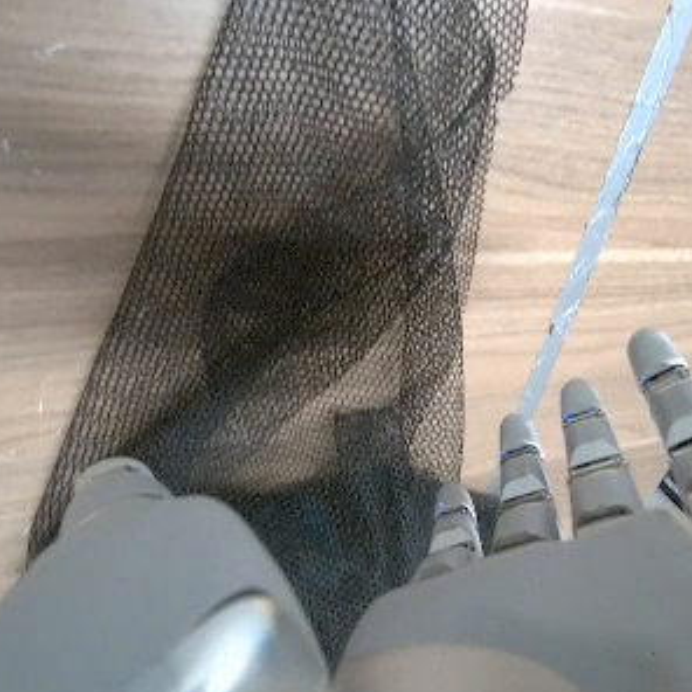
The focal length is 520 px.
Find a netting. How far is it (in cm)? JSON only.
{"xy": [274, 386], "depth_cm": 27.8}
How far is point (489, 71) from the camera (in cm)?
22.4
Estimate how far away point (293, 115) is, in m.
0.207
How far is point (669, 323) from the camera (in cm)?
38.8
